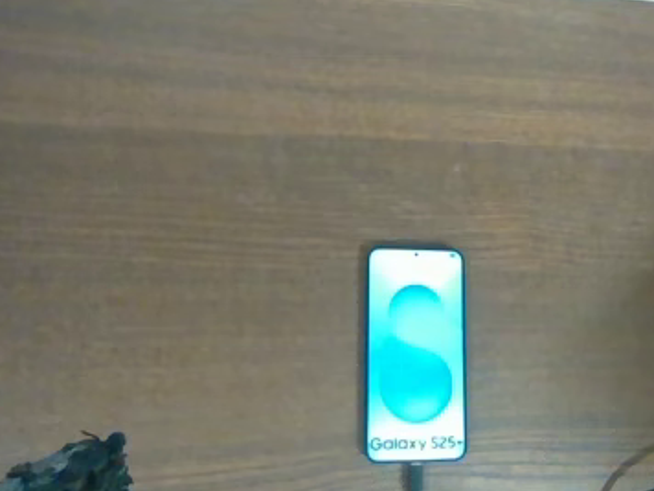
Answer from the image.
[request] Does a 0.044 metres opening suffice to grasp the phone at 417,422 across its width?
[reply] Nope.
